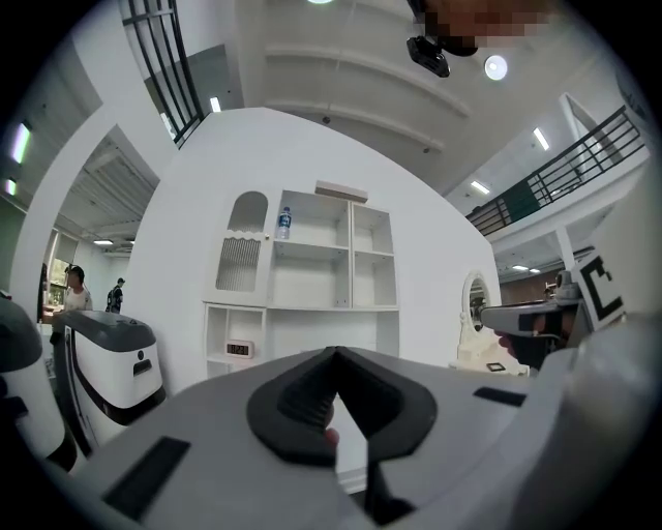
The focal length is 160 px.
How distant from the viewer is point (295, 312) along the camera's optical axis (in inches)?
36.29

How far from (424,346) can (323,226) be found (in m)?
1.20

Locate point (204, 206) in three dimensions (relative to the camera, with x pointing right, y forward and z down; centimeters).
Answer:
(-99.5, 96.2, -46.5)

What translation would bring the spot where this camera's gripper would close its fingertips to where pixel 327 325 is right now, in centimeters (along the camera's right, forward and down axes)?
(-4.3, 83.4, 31.8)

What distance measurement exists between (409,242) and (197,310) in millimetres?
1633

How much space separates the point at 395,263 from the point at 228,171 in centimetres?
151.6

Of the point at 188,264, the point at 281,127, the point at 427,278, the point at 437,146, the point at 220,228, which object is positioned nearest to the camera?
the point at 220,228

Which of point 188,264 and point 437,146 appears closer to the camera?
point 188,264

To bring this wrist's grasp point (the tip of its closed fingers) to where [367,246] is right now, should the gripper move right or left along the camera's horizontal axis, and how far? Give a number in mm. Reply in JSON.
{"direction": "right", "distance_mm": 249}

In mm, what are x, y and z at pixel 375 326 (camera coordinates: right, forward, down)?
(294, 1011, 413)

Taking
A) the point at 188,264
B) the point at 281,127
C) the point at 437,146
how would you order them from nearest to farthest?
1. the point at 188,264
2. the point at 281,127
3. the point at 437,146

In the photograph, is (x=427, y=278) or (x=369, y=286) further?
(x=427, y=278)

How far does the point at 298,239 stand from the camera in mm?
1014

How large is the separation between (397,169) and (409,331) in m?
1.65

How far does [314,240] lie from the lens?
1.04 m

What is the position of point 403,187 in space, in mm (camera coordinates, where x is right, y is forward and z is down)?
(726, 1422, -807)

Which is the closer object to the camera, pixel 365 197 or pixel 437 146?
pixel 365 197

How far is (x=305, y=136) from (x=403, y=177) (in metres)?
1.15

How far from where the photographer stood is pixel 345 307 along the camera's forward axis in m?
0.76

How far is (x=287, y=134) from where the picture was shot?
1324 mm

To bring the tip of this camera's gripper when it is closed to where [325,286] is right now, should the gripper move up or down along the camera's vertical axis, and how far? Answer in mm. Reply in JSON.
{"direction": "down", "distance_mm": 72}

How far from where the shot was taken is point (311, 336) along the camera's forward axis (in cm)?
90.6

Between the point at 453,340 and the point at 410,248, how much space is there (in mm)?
924

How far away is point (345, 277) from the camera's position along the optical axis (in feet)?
2.70

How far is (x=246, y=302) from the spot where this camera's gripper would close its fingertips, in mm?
637

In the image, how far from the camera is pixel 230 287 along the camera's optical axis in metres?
0.61

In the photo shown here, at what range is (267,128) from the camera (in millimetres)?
1299
